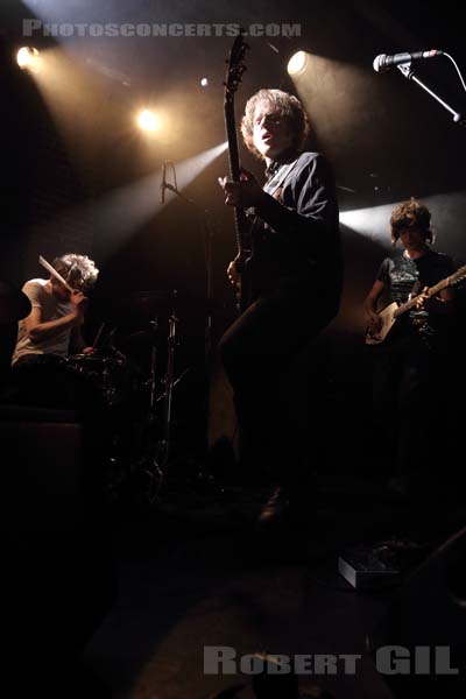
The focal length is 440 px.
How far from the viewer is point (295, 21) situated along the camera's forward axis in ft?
13.7

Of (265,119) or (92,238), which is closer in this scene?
(265,119)

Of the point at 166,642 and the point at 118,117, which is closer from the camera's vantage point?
the point at 166,642

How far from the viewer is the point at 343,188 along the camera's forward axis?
6152 millimetres

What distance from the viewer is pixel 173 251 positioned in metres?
5.74

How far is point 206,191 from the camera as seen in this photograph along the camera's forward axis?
5953 millimetres

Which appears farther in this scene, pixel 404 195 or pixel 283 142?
pixel 404 195

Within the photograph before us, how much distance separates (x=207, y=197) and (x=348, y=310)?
8.21ft

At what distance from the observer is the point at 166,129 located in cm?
558

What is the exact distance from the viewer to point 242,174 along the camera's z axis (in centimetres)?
215

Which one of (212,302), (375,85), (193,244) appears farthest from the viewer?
(193,244)

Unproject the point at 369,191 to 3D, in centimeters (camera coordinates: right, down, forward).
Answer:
(192, -221, 611)

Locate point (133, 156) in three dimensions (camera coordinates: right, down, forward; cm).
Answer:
(-128, -249, 563)

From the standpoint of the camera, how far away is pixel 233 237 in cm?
574

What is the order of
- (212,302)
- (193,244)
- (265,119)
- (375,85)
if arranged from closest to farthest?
(265,119) → (212,302) → (375,85) → (193,244)

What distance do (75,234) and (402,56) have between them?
3827mm

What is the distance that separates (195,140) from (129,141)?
0.83 m

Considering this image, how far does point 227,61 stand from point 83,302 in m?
2.18

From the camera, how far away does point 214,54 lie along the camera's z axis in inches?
182

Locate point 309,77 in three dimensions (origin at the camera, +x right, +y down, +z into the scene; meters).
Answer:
(0.83, -2.96, 4.75)

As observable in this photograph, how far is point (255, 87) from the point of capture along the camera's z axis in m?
4.98

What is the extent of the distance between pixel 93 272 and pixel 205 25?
8.83ft

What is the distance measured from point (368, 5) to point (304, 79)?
101cm
